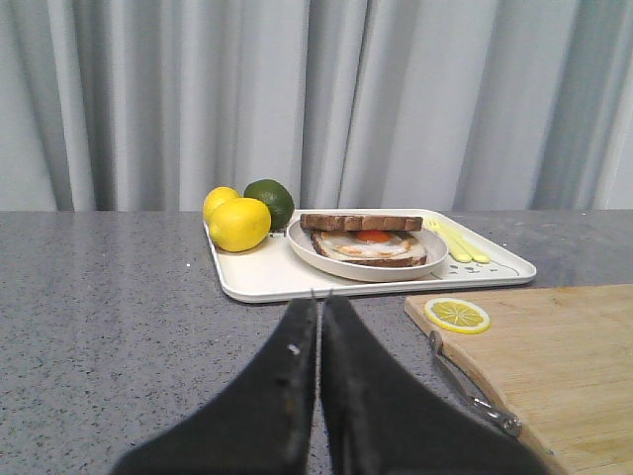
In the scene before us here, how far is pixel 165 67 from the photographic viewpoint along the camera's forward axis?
0.694m

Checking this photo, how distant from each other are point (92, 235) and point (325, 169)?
1.154 feet

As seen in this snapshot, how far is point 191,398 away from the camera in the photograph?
33.6cm

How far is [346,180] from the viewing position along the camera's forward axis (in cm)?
79.6

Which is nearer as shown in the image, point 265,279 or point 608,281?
point 265,279

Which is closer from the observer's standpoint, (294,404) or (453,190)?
(294,404)

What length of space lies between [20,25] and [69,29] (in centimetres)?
6.1

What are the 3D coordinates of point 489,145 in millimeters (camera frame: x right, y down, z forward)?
(312, -126, 885)

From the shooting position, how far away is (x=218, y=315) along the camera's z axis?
0.446 metres

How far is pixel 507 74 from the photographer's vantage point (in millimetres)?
849

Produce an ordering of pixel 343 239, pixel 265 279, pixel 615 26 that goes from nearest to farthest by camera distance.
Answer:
pixel 265 279
pixel 343 239
pixel 615 26

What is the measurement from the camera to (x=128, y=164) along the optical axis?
699mm

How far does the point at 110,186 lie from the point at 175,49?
0.723 ft

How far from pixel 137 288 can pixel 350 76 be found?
44.2 cm

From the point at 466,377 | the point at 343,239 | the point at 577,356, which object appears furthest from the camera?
the point at 343,239

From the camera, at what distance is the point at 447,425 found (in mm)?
65

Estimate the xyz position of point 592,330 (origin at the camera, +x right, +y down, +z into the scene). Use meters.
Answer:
(0.253, 0.105, 0.449)

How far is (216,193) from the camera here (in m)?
0.631

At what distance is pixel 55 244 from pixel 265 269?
24.9 cm

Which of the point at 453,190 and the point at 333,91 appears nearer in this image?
the point at 333,91

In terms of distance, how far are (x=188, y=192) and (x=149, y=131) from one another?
104 mm

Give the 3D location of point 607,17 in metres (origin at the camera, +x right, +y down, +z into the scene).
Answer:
(0.509, -0.347, 0.856)

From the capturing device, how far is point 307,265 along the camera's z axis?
57.2 cm
